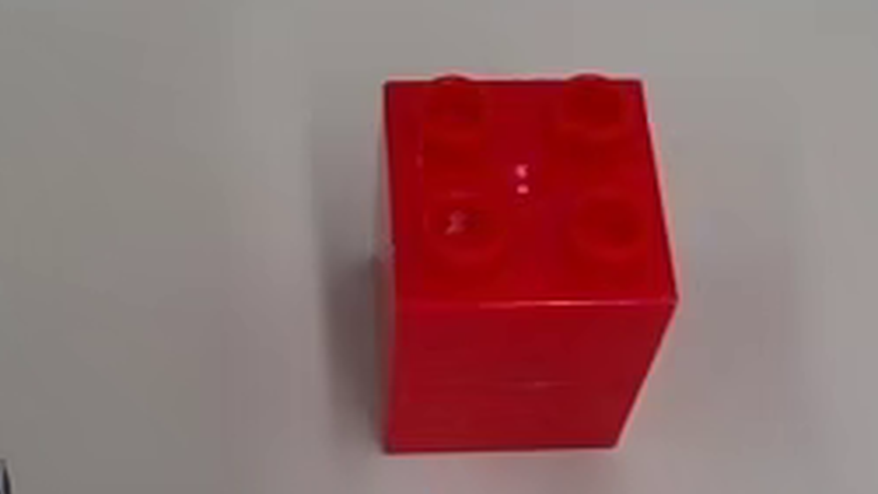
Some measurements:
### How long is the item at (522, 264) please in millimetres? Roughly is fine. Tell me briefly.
Estimated 44 millimeters.

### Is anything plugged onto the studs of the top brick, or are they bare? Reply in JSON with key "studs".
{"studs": "bare"}

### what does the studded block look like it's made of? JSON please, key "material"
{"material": "plastic"}

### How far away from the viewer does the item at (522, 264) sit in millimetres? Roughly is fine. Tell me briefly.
145 millimeters or so.

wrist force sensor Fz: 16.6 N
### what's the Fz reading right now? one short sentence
The wrist sensor reads Fz at 16.6 N.

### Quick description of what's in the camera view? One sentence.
A red toy-brick block with four studs on top sits on a plain, light grey surface.

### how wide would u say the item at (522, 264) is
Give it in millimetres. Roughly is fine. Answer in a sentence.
It's about 30 millimeters across.

